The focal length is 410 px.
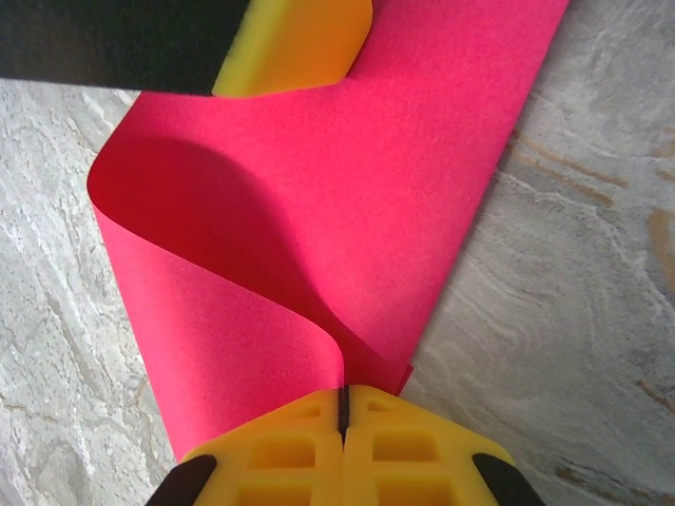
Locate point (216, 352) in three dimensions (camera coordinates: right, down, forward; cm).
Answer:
(-3.1, 2.5, 10.4)

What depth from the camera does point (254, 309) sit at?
0.102 meters

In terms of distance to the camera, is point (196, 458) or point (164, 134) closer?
point (196, 458)

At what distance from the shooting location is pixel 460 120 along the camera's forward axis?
0.082 meters

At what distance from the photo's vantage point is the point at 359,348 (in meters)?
0.094

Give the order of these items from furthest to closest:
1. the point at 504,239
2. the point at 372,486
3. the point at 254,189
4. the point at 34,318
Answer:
the point at 34,318
the point at 254,189
the point at 504,239
the point at 372,486

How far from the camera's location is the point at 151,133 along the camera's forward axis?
0.369 feet

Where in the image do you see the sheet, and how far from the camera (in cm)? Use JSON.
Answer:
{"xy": [347, 191], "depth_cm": 9.4}

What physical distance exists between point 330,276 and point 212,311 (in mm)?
32

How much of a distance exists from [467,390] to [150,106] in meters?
0.107

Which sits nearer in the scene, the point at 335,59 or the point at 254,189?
the point at 335,59

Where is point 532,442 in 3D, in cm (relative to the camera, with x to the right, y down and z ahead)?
(3.8, 3.7, 8.0)

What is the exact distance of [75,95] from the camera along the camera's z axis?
13.7cm

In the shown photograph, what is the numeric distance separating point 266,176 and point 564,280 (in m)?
0.070

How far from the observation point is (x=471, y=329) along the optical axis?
0.083 metres

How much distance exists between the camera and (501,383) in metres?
0.082

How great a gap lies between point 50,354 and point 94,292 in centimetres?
3.9

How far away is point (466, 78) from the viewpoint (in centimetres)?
8.0
